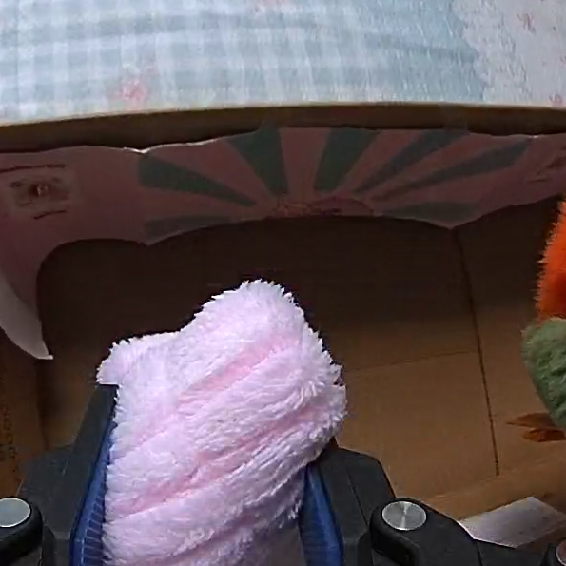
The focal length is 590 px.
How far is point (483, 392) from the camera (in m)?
0.26
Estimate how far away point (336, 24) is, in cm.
30.6
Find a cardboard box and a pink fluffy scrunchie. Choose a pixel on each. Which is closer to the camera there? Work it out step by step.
Cardboard box: pixel (421, 312), depth ≈ 26.8 cm
Pink fluffy scrunchie: pixel (231, 402), depth ≈ 9.1 cm
Comparison: 9.1 < 26.8
Answer: pink fluffy scrunchie
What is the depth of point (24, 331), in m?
0.21
